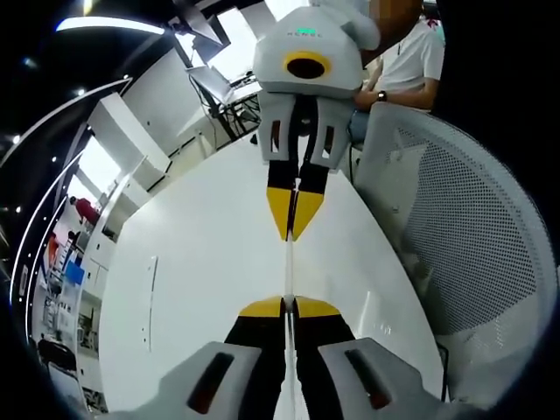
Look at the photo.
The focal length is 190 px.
Farther one, the spot at pixel (170, 285) or the spot at pixel (395, 192)?
The spot at pixel (170, 285), I'd say.
the depth at the spot at pixel (157, 95)? Roughly is fine.
310 cm.
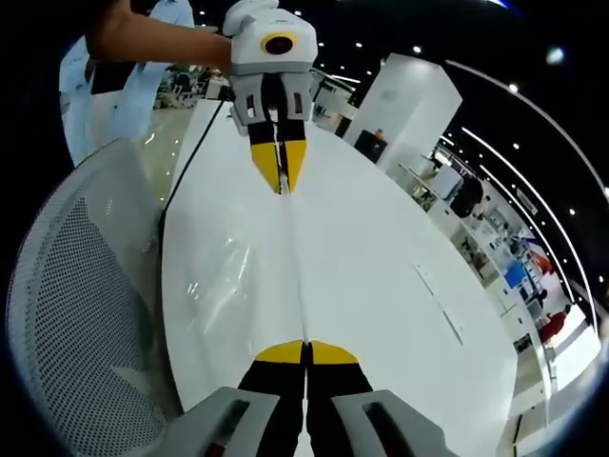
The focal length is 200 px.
Farther one, the spot at pixel (363, 329) or the spot at pixel (310, 126)?
The spot at pixel (310, 126), I'd say.
the depth at the spot at pixel (340, 327)? Roughly is fine.
29 cm.
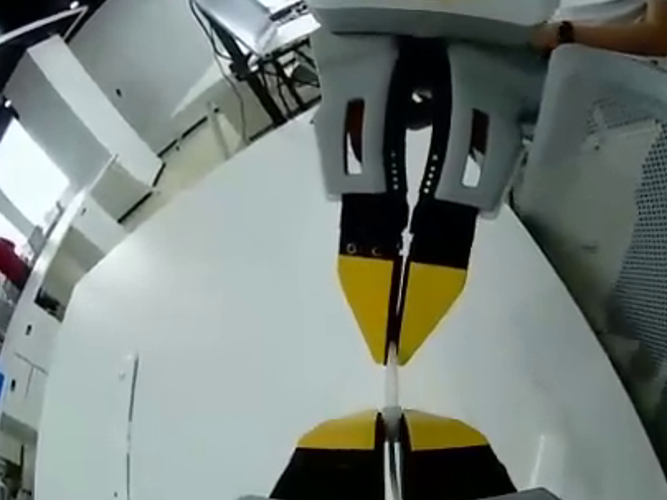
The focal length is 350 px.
Farther one, the spot at pixel (149, 479) or the spot at pixel (517, 264)?
The spot at pixel (149, 479), I'd say.
the depth at the spot at pixel (174, 124)? Roughly is fine.
444 cm.
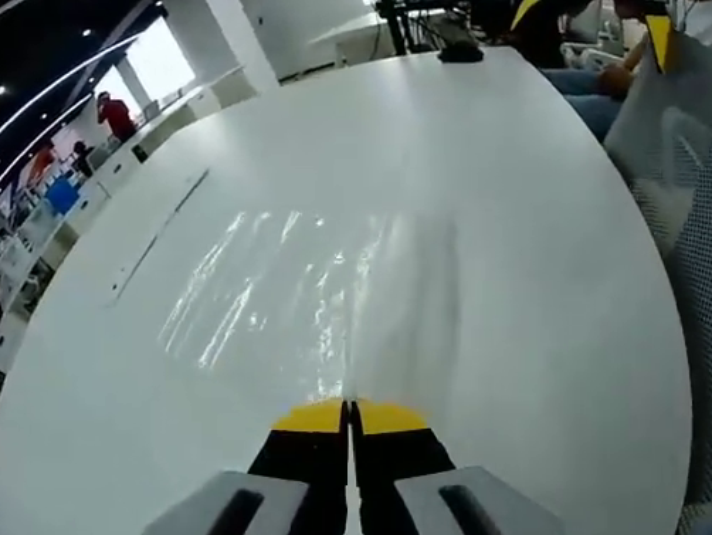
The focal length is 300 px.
Farther one, the spot at pixel (349, 97) or the spot at pixel (569, 294)?
The spot at pixel (349, 97), I'd say.
the depth at the spot at pixel (224, 81)? Roughly is fine.
337 cm.
